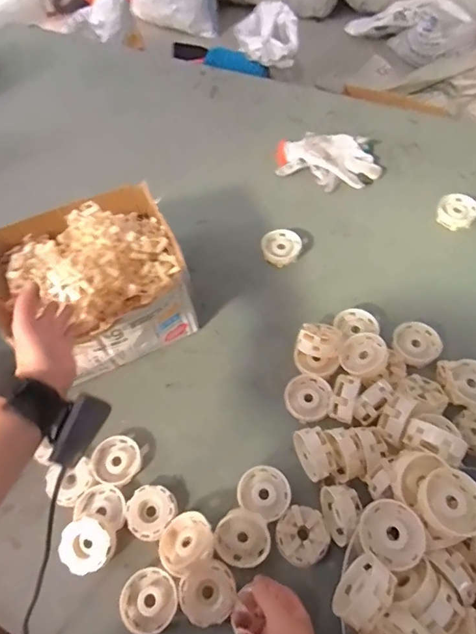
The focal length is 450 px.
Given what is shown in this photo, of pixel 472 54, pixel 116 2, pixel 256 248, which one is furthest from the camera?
pixel 472 54

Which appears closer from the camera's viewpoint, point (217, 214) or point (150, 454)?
point (150, 454)

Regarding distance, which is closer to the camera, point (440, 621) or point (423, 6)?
point (440, 621)

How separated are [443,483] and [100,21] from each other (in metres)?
1.794

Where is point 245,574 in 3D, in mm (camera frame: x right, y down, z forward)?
(10, 316, 555)

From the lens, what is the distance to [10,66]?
49.59 inches

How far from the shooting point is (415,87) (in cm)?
210.1

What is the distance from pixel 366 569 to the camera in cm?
47.6

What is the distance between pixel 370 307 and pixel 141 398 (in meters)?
0.410

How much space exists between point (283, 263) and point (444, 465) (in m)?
0.435

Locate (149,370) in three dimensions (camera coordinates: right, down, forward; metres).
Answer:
(-0.143, 0.086, 0.724)

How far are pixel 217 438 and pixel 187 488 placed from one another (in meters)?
0.081

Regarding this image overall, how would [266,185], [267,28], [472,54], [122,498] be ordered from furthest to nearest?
[472,54]
[267,28]
[266,185]
[122,498]

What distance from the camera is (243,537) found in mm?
562

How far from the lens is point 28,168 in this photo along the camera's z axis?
1035 millimetres

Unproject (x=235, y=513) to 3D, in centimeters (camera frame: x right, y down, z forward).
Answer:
(-0.3, 24.7, 56.8)

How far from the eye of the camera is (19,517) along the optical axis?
0.620 m

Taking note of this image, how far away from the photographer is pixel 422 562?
0.480 meters

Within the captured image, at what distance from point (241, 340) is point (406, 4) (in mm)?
2363

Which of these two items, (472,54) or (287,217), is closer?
(287,217)

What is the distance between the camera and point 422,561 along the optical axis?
1.574ft

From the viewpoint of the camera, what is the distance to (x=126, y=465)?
0.644 m

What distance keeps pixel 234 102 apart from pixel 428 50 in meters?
1.597
